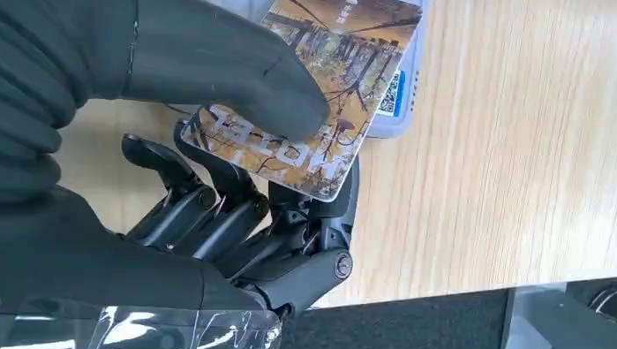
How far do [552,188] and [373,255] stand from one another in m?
0.15

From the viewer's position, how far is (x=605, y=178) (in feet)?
0.97

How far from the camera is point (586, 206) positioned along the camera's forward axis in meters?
0.29

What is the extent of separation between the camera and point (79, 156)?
162 millimetres

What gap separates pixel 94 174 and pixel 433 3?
0.20 meters

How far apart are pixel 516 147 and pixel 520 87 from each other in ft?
0.13

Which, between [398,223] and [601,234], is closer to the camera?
[398,223]

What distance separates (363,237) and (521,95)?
0.14 meters

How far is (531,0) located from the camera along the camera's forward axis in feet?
0.79

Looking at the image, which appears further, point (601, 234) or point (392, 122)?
point (601, 234)

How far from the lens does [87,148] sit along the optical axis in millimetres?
163

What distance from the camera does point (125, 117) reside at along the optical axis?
0.542ft

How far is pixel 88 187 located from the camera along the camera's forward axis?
0.16 meters

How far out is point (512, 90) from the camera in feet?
0.81

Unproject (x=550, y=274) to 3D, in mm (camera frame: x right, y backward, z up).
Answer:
(192, -293, -79)

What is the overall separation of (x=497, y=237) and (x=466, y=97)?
10.1 cm

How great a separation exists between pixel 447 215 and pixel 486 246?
4.6 centimetres

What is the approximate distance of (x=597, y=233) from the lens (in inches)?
11.99

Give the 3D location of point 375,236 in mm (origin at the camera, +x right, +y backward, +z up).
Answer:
(39, -220, -36)

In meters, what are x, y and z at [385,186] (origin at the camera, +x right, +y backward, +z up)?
(0.044, -0.216, -0.007)
